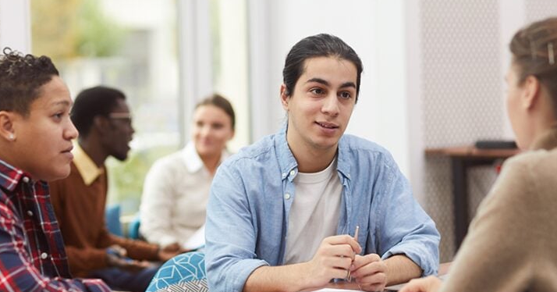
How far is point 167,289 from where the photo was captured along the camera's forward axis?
2.87 metres

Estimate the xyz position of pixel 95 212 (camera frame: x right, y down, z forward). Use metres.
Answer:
(-0.75, 0.27, 4.44)

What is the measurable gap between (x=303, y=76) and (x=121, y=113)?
6.43ft

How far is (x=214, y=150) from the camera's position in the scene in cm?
532

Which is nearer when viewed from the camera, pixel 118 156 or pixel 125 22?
pixel 118 156

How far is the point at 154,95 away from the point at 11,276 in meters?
4.24

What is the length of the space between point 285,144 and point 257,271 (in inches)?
18.7

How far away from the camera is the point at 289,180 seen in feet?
9.66

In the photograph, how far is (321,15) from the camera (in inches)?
256

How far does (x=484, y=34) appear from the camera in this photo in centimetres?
652

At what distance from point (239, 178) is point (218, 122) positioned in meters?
2.42

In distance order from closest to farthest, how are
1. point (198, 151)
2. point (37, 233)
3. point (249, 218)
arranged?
point (37, 233)
point (249, 218)
point (198, 151)

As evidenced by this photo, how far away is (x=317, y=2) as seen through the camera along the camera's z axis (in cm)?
652

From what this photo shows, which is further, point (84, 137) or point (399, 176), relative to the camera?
point (84, 137)

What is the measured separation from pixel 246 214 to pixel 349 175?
1.04 feet

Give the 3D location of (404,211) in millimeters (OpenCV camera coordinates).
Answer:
(346, 179, 3004)

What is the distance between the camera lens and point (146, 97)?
625 centimetres

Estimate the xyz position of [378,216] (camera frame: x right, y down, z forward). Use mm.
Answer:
(277, 195, 3016)

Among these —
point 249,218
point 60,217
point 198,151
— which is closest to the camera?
point 249,218

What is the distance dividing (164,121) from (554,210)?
15.1 ft

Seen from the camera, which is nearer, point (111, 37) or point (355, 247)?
point (355, 247)

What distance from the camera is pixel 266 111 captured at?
6788 millimetres

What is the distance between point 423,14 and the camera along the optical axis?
6216mm
